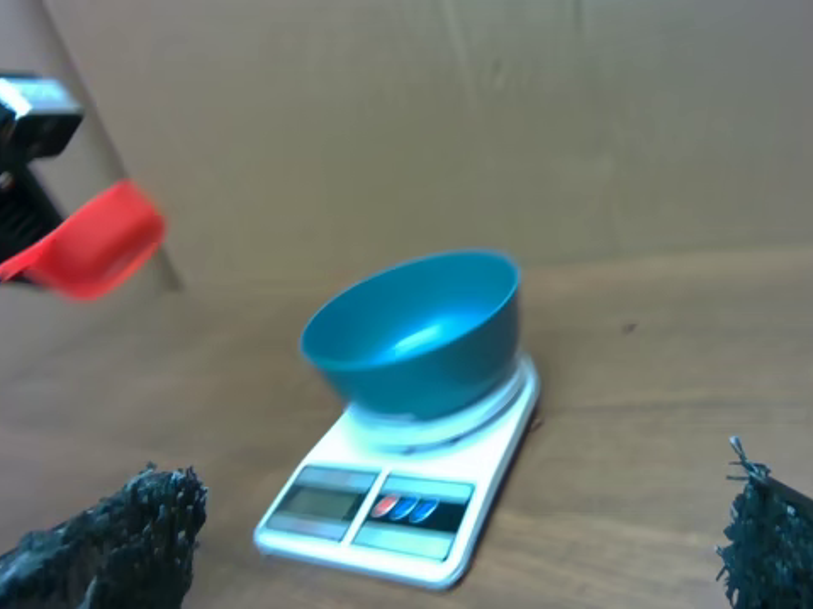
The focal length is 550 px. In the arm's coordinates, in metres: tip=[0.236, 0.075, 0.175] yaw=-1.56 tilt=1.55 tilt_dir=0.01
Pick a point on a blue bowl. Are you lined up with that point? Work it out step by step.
Blue bowl: at (414, 304)
Going straight down, the gripper lands: below the picture
Gap right in the picture ≈ -0.086 m
Gap up in the picture ≈ 0.363 m
Picture right, in the arm's axes = (cos(yaw), sin(yaw)) = (cos(-1.56), sin(-1.56)) = (0.011, -1.000)
Picture up, in the arm's axes = (-sin(yaw), cos(yaw)) = (1.000, 0.011)
Move = gap right * picture right + gap up * picture up = -0.086 * (0.011, -1.000) + 0.363 * (1.000, 0.011) = (0.362, 0.090) m
New position = tip + move = (0.236, 0.075) + (0.362, 0.090) = (0.598, 0.165) m
Length of the move = sqrt(0.362^2 + 0.090^2) = 0.373 m
Lined up (within 0.02 m)? 0.373 >= 0.02, so no
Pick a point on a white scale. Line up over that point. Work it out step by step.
White scale: at (381, 508)
Going straight down, the gripper lands: below the picture
Gap right in the picture ≈ -0.105 m
Gap up in the picture ≈ 0.184 m
Picture right, in the arm's axes = (cos(yaw), sin(yaw)) = (cos(-1.56), sin(-1.56)) = (0.011, -1.000)
Picture up, in the arm's axes = (-sin(yaw), cos(yaw)) = (1.000, 0.011)
Move = gap right * picture right + gap up * picture up = -0.105 * (0.011, -1.000) + 0.184 * (1.000, 0.011) = (0.183, 0.107) m
New position = tip + move = (0.236, 0.075) + (0.183, 0.107) = (0.419, 0.182) m
Length of the move = sqrt(0.183^2 + 0.107^2) = 0.212 m
Lined up before the move (within 0.02 m)? 0.212 >= 0.02, so no
